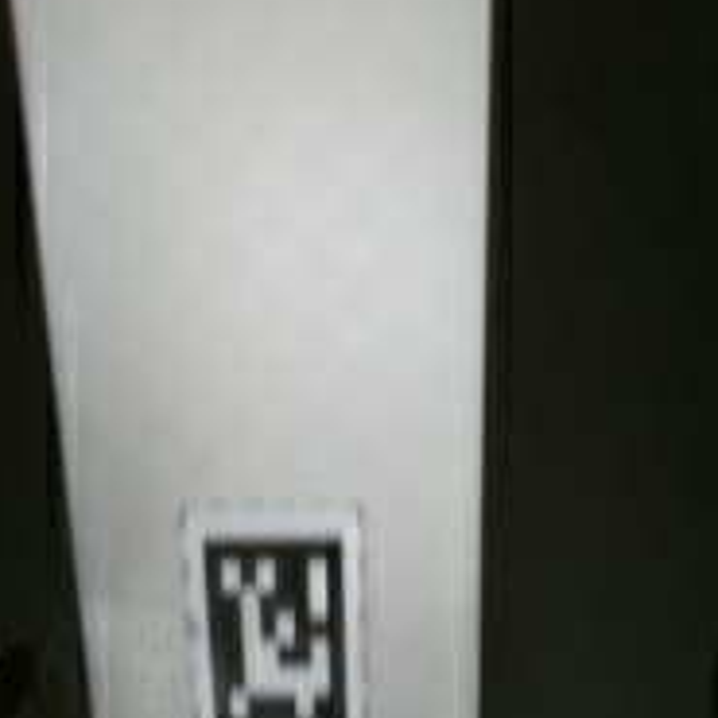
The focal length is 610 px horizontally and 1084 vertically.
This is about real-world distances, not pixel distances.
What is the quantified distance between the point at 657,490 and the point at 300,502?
69mm

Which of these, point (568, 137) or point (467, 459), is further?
point (568, 137)

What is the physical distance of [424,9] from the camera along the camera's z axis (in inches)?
2.87

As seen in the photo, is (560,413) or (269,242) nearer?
(269,242)

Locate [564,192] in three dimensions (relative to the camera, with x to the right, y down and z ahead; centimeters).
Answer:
(3.5, -1.6, 10.5)

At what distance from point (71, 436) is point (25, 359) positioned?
40 millimetres

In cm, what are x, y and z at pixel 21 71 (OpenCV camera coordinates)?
(-4.2, -2.0, 7.8)

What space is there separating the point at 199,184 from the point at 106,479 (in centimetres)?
2.8

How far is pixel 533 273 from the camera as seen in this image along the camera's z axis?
107 millimetres

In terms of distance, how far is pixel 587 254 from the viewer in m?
0.106

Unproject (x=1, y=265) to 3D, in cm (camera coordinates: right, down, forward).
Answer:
(-6.6, -1.0, 11.4)

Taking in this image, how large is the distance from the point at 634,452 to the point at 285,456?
66 millimetres

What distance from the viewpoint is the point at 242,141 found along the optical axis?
3.03 inches

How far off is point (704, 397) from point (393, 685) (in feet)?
0.210

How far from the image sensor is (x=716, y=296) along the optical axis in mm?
106

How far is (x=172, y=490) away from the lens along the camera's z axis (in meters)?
0.086

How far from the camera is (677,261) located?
10.5cm

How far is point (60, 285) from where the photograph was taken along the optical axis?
0.270 ft

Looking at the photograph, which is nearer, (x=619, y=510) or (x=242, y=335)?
(x=242, y=335)

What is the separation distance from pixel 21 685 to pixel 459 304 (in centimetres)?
5.6

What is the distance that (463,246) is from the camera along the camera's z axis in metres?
0.078
